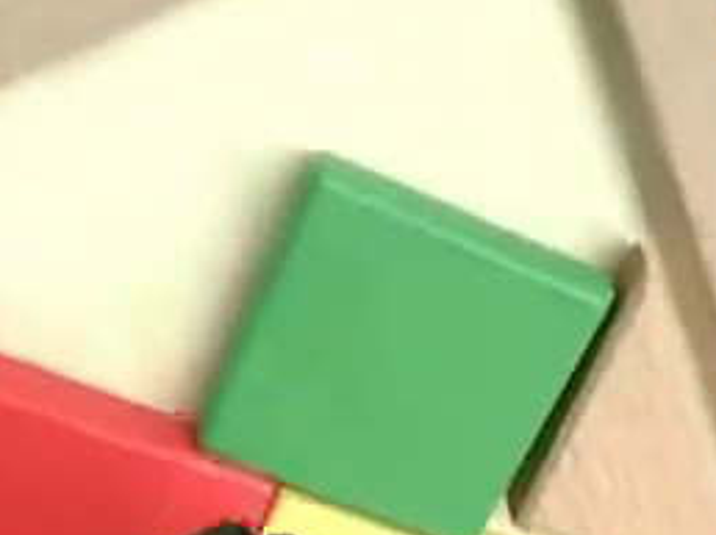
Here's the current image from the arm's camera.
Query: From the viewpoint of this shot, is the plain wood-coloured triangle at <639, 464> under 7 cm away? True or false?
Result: false
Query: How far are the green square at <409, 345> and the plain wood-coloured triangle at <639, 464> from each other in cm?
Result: 3.4 cm
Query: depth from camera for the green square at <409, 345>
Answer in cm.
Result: 13.6 cm
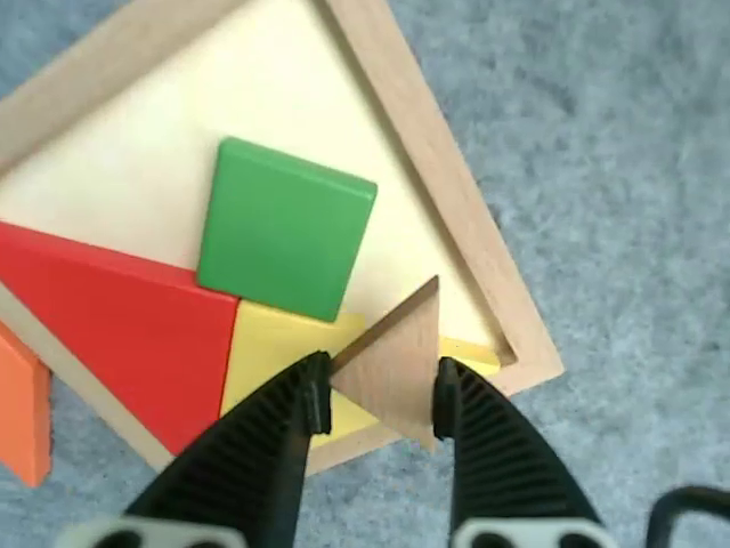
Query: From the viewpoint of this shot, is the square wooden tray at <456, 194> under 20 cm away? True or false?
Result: true
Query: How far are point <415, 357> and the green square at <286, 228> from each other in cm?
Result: 4.1 cm
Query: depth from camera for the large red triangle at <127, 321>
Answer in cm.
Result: 12.9 cm
